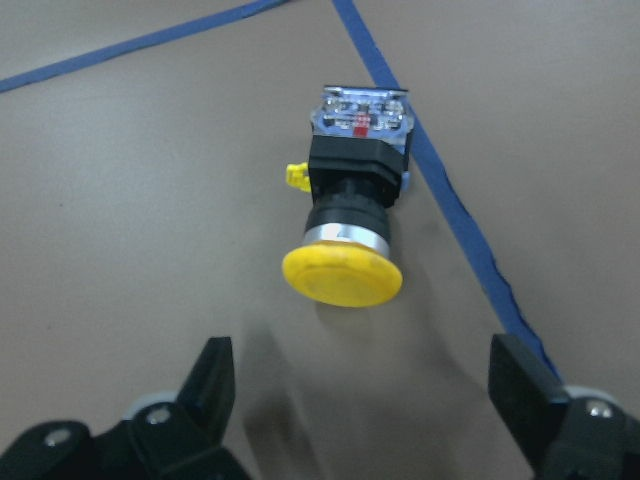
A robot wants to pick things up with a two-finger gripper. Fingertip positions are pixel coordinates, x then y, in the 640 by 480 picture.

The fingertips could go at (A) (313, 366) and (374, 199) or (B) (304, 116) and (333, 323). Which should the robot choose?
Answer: B

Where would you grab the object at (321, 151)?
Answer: [[263, 195], [427, 210]]

